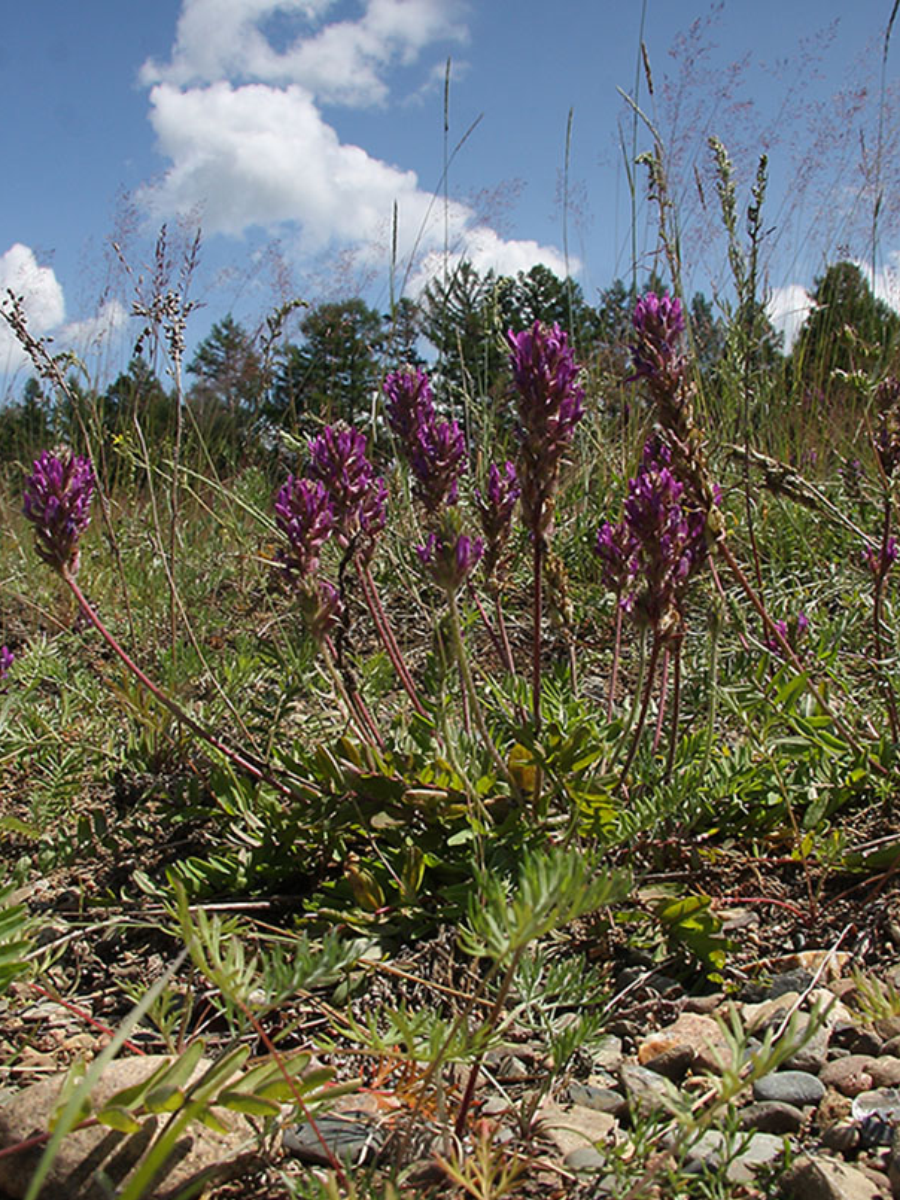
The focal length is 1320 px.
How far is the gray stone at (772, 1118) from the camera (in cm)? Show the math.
Edges: (738, 1112), (805, 1122)
True size ≈ 2.1 cm
Size in the image = √((805 - 738)² + (1122 - 1112)²) = 68 px
Depth = focal length · true size / size in the image = 1320 · 2.1 / 68 = 40.8 cm
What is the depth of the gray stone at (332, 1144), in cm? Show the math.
Edges: (282, 1137), (382, 1143)
True size ≈ 3.0 cm
Size in the image = √((382 - 282)² + (1143 - 1137)²) = 100 px
Depth = focal length · true size / size in the image = 1320 · 3.0 / 100 = 39.6 cm
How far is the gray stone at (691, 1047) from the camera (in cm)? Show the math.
Edges: (639, 1047), (732, 1047)
True size ≈ 3.2 cm
Size in the image = 732 - 639 = 93 px
Depth = focal length · true size / size in the image = 1320 · 3.2 / 93 = 45.4 cm
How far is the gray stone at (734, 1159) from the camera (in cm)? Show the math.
Edges: (687, 1150), (780, 1156)
True size ≈ 2.7 cm
Size in the image = √((780 - 687)² + (1156 - 1150)²) = 93 px
Depth = focal length · true size / size in the image = 1320 · 2.7 / 93 = 38.3 cm
